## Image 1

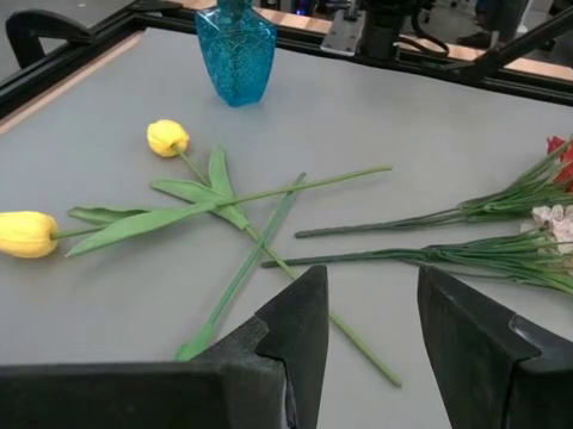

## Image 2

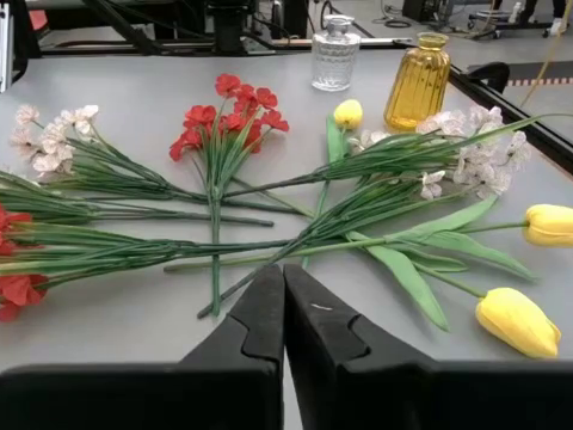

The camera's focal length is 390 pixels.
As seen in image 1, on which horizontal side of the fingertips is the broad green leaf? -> left
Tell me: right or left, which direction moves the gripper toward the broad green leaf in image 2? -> right
